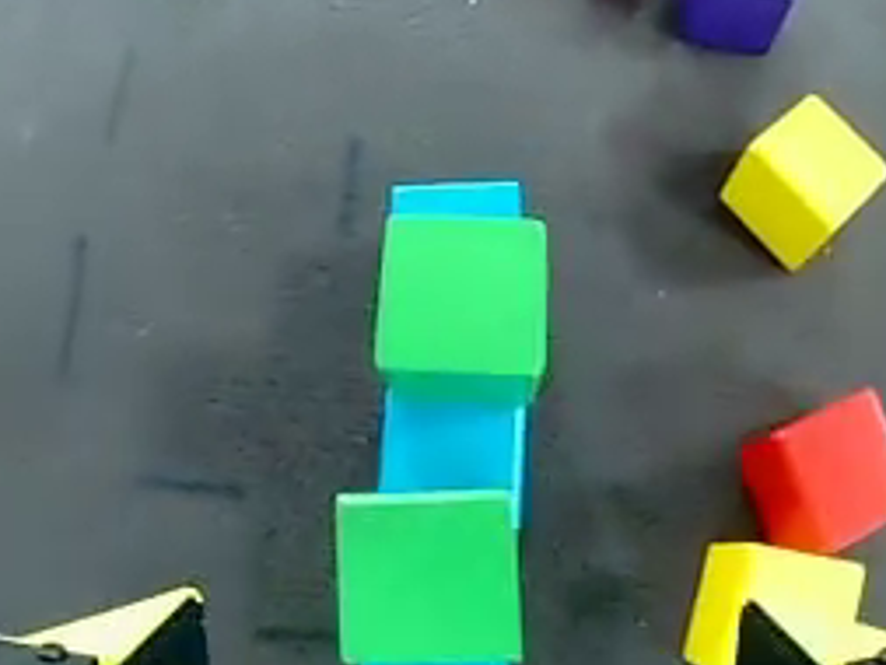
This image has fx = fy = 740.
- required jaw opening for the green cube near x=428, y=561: 1.2 inches
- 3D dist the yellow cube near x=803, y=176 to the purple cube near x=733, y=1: 2.6 inches
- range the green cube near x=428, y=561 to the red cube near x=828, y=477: 3.6 inches
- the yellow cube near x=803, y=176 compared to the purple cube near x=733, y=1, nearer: the yellow cube
